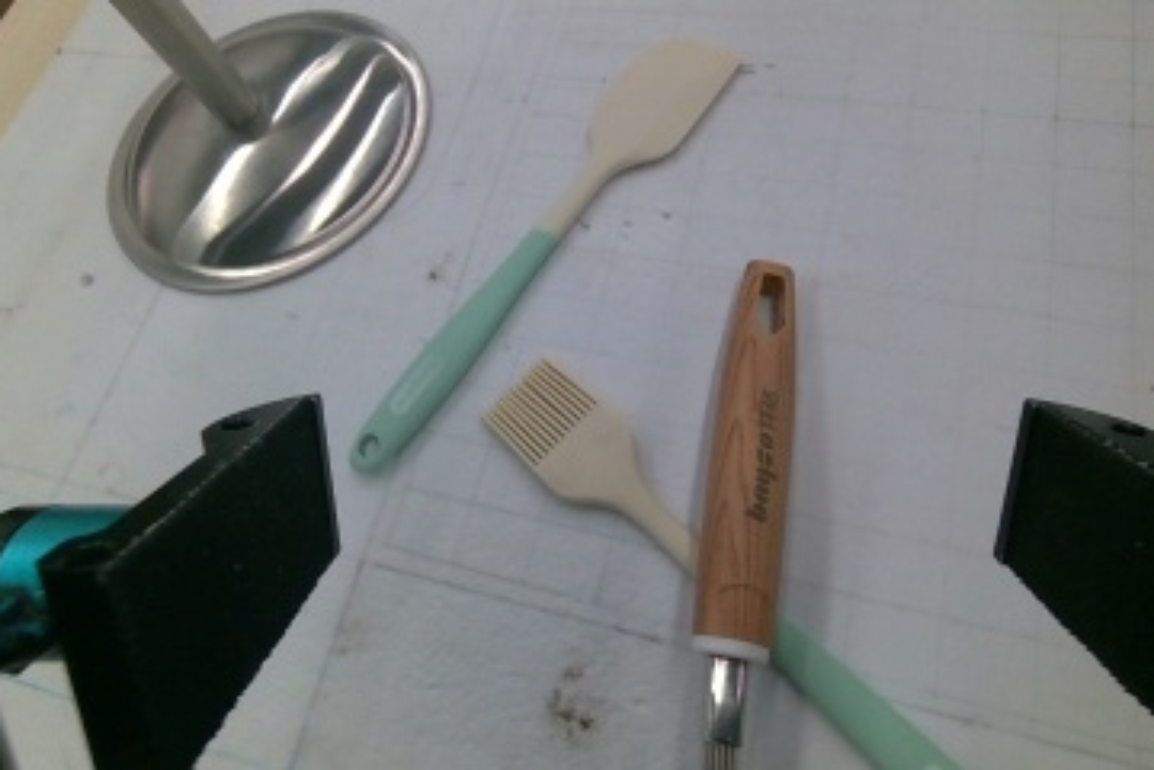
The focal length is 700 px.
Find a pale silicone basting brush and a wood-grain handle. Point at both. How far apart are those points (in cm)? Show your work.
Pale silicone basting brush: at (568, 437), depth ≈ 22.1 cm
Wood-grain handle: at (754, 409), depth ≈ 20.0 cm
Offset across the image ≈ 5.5 cm
Depth offset = 22.1 − 20.0 = 2.1 cm
Total distance = √(offset across the image² + depth offset²) = √(5.5² + 2.1²) = 5.9 cm
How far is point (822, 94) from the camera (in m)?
0.26
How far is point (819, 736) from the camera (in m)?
0.18
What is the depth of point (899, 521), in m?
0.20
